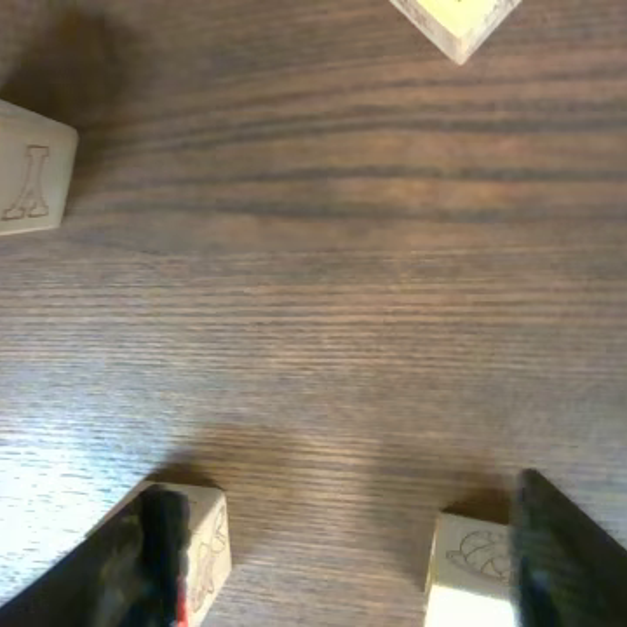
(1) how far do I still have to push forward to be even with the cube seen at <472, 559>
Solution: 32 millimetres
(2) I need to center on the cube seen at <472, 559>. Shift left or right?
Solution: right
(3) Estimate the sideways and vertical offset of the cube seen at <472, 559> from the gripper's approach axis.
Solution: 38 millimetres right; 48 millimetres down
